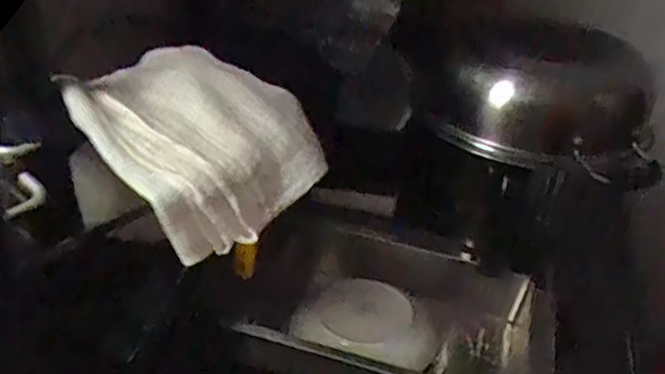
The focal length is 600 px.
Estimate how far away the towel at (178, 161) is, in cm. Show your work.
Opposite edges: (76, 197), (316, 133)
Actual size ≈ 16.6 cm
Apparent size = √((316 − 76)² + (197 − 133)²) = 248 px
Depth = focal length × actual size ÷ apparent size = 600 × 16.6 ÷ 248 = 40.2 cm
